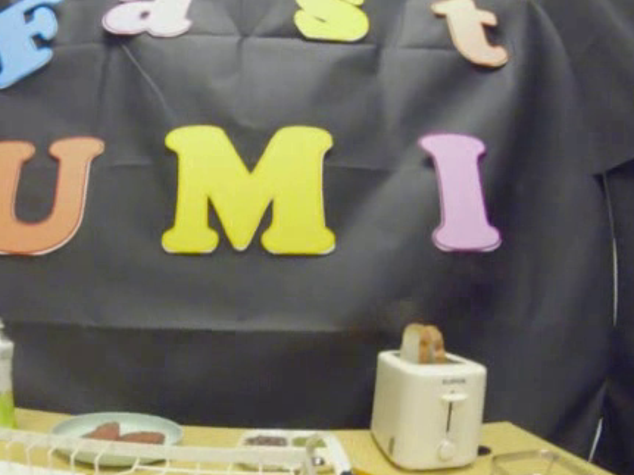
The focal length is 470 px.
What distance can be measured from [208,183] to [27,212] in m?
0.392

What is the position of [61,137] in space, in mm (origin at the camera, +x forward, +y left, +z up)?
(916, 545, 272)

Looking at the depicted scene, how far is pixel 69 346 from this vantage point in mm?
813

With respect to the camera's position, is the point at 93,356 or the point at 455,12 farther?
the point at 455,12

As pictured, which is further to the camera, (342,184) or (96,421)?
(342,184)

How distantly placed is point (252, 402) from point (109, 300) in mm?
362

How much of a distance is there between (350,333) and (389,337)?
8.1cm

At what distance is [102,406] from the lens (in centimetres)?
79.8

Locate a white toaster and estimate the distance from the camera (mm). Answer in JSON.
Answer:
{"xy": [428, 408], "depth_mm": 581}

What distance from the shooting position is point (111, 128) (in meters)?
0.939

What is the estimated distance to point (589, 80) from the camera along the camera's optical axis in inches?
41.22

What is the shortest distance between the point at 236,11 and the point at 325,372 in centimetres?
100.6

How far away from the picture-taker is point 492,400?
0.933m

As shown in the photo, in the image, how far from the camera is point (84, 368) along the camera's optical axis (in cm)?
80.9

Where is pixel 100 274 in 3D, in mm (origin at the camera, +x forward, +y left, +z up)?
(862, 422, -76)

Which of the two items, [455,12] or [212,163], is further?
[455,12]

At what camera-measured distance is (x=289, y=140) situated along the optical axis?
1007 millimetres

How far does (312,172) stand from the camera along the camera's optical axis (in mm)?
997
